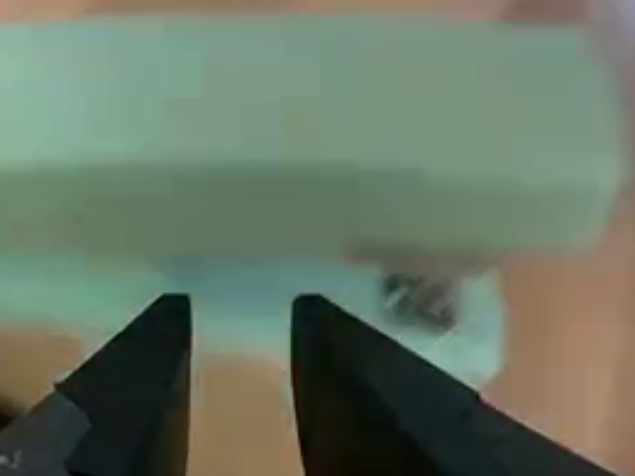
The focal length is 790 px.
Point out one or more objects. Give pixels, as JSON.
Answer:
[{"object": "pale green stapler", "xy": [201, 150]}]

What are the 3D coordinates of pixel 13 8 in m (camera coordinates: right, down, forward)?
(-0.070, -0.053, 0.171)

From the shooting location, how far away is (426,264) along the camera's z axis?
163mm

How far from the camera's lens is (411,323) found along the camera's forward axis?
15.8cm

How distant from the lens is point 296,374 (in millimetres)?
98

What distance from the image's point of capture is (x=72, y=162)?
129 mm

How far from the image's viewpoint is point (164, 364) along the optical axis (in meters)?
0.080

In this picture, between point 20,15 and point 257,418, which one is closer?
point 257,418

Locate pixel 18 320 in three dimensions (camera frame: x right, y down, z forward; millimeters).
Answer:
(-53, 15, 133)

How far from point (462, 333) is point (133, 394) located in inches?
3.88

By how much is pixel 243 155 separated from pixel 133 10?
0.070 m

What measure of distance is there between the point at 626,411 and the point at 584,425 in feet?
0.033

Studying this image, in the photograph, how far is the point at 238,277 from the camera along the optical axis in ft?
0.494

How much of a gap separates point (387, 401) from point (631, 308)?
11.6 cm

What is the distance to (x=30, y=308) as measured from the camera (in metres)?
0.135

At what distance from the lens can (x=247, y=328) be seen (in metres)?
0.146
